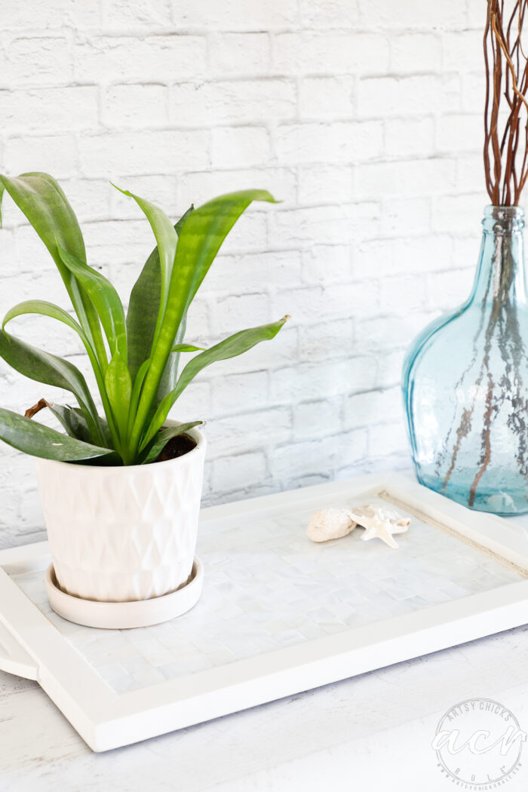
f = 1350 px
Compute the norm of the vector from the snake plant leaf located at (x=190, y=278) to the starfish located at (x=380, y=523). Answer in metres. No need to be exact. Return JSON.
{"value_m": 0.4}

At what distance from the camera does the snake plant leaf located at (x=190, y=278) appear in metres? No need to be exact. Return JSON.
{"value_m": 1.0}

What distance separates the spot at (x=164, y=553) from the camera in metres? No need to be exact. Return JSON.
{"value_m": 1.1}

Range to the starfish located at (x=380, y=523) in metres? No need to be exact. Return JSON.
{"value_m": 1.3}

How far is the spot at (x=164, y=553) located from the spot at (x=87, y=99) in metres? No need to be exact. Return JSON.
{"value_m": 0.4}

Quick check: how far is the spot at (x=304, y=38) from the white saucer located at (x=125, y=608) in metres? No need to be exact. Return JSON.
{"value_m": 0.6}

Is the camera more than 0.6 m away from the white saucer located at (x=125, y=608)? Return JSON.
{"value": true}

